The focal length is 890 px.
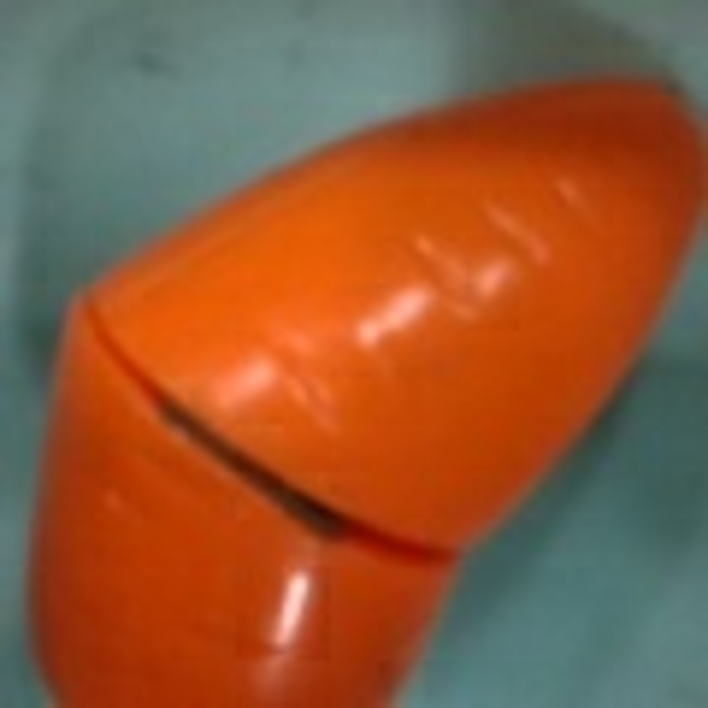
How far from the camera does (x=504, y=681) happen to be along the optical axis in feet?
0.322

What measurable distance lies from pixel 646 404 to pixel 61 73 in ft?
0.205

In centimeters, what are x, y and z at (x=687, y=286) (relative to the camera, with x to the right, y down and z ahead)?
(3.0, -0.9, 8.8)

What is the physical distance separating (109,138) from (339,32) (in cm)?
2.2

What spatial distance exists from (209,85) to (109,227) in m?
0.016

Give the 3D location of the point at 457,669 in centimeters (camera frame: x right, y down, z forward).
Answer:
(0.8, 3.1, 9.8)

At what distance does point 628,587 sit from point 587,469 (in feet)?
0.046

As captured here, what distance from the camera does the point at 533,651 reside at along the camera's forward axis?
98 mm

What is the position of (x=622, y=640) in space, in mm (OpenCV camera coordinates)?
(26, 28, 97)

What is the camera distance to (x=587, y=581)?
96 millimetres

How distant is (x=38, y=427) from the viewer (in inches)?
3.43

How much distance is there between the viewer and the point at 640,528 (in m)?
0.094

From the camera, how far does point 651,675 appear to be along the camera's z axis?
0.098 metres

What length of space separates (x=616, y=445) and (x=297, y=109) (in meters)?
0.046

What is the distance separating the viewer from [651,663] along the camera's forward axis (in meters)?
0.098

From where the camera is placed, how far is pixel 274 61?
0.262ft

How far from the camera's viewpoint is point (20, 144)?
0.258 ft
